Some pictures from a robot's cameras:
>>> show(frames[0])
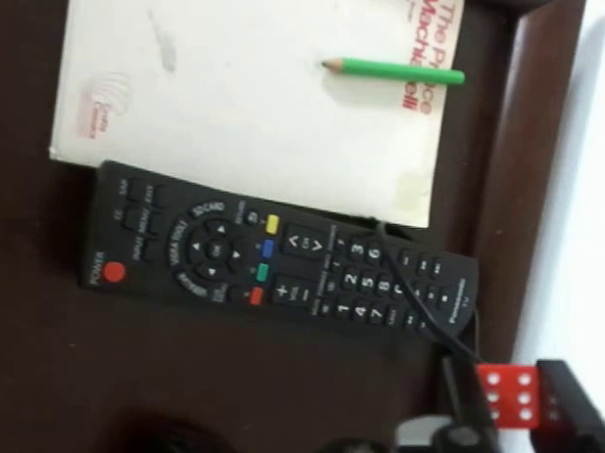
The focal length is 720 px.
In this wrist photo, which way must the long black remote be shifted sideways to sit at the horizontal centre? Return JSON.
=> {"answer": "right"}
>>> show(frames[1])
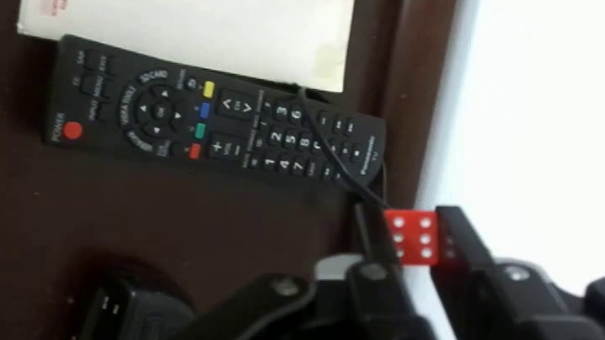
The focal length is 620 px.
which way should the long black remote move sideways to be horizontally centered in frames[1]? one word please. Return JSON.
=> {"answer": "right"}
